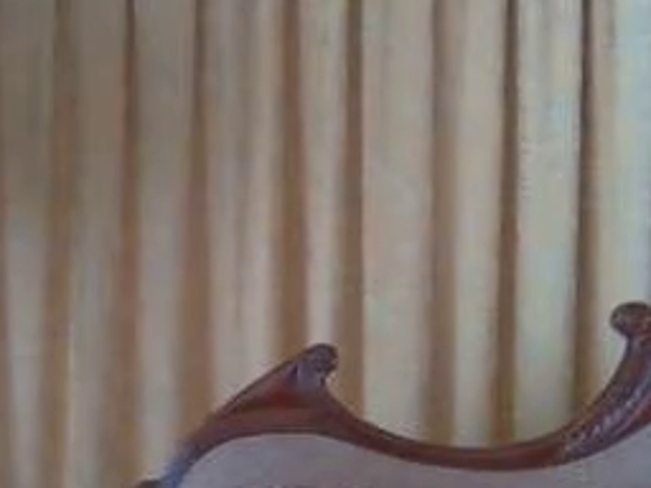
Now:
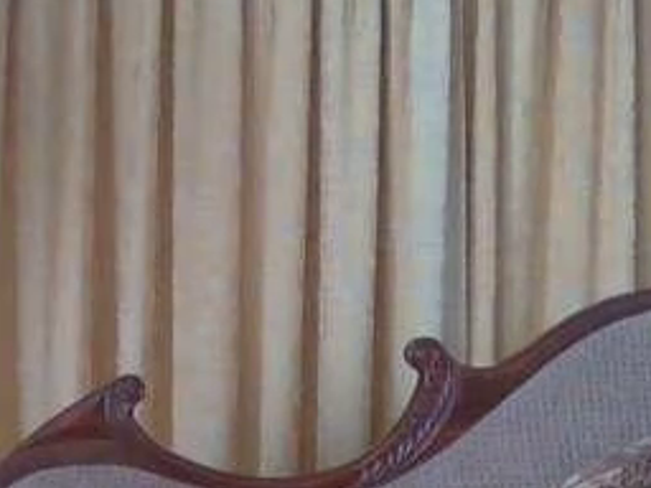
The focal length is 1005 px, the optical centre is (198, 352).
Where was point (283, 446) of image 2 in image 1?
[479, 415]
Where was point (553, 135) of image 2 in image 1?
out of view
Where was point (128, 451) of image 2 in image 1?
[321, 420]
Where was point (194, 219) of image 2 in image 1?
[385, 185]
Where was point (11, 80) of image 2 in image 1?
[200, 53]
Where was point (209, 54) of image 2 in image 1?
[399, 15]
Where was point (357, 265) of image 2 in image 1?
[558, 227]
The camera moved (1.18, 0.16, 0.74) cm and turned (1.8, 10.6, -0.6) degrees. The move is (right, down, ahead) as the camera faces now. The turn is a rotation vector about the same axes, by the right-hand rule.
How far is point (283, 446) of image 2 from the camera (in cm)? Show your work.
Match in image 1: (479, 415)
Lens distortion: small
Without the rotation = (479, 415) rotated by (-1.8, -10.6, 0.6) degrees = (286, 446)
Shift in x = 286 - 283 = 3 px, too small to triangulate
Estimated depth ≈ 235.6 cm
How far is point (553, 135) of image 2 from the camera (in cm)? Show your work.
Match in image 1: out of view, so can't triangulate
Estimated depth ≈ 241.8 cm
